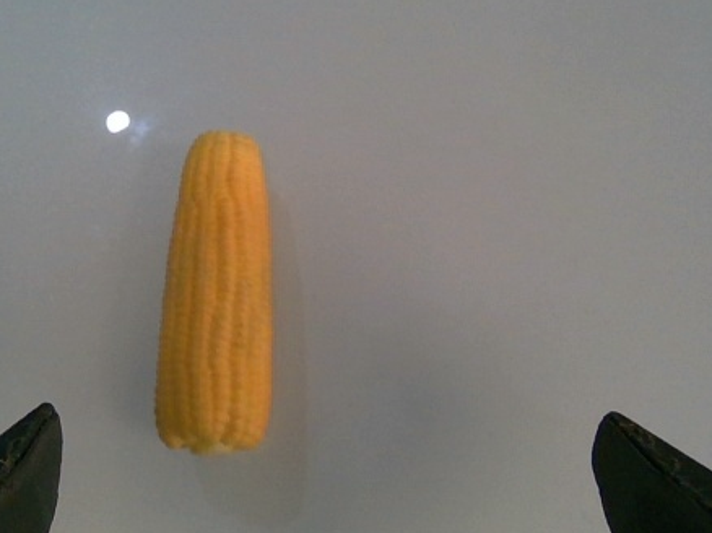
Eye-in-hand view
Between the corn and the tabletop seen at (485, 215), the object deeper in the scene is the tabletop.
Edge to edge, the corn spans 47 mm.
